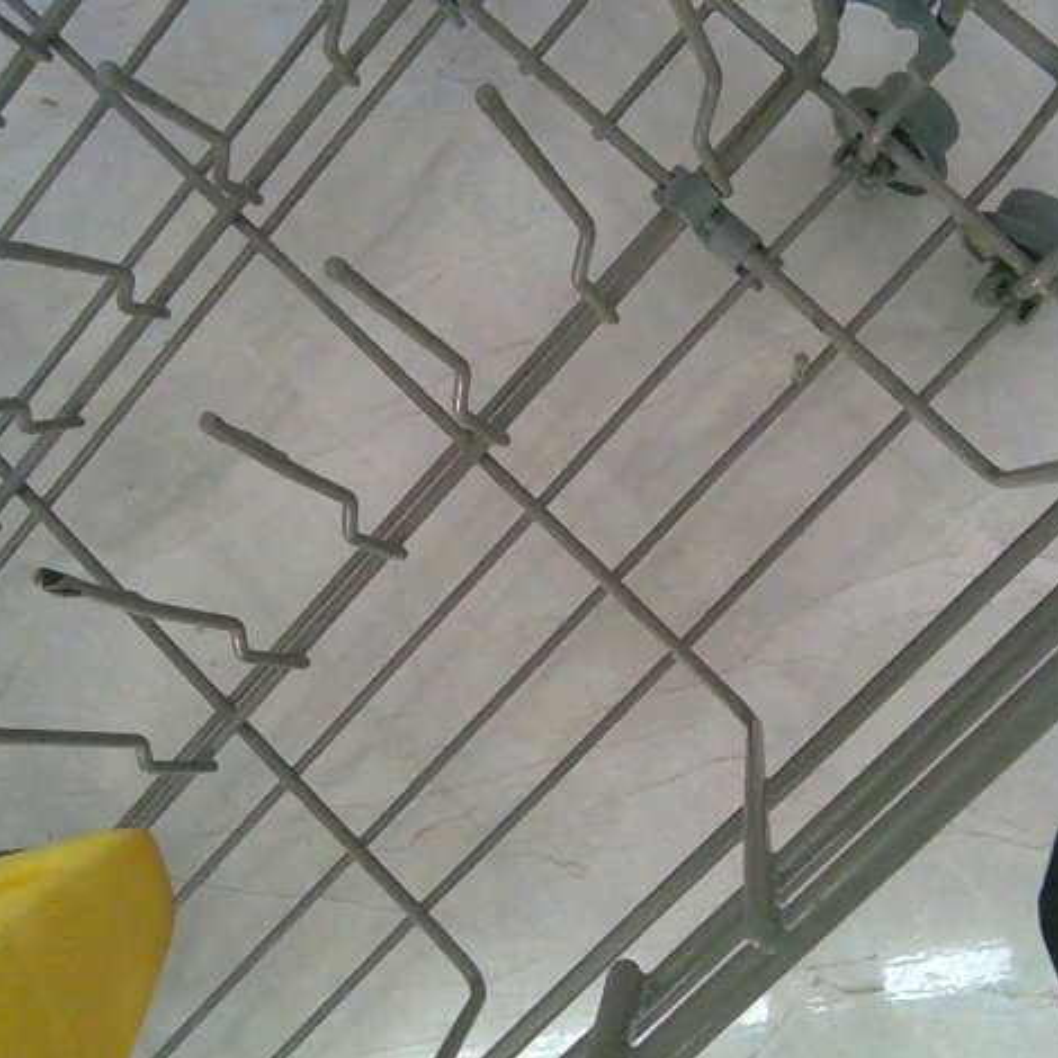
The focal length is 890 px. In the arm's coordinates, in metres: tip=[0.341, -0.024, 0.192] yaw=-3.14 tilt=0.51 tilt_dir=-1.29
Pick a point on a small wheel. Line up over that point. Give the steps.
Small wheel: pixel (926, 129)
Where the gripper would land: (694, 678)
Gap right in the picture ~ 0.063 m
Gap up in the picture ~ 0.146 m
Picture right, in the arm's axes = (cos(yaw), sin(yaw)) = (cos(-3.14), sin(-3.14)) = (-1.000, -0.002)
Picture up, in the arm's axes = (-sin(yaw), cos(yaw)) = (0.002, -1.000)
Move = gap right * picture right + gap up * picture up = 0.063 * (-1.000, -0.002) + 0.146 * (0.002, -1.000) = (-0.063, -0.146) m
Goal = tip + move = (0.341, -0.024) + (-0.063, -0.146) = (0.278, -0.170) m
Distance to move = sqrt((-0.063)**2 + (-0.146)**2) = 0.159 m
Already lined up (within 0.02 m)? 0.159 >= 0.02, so no
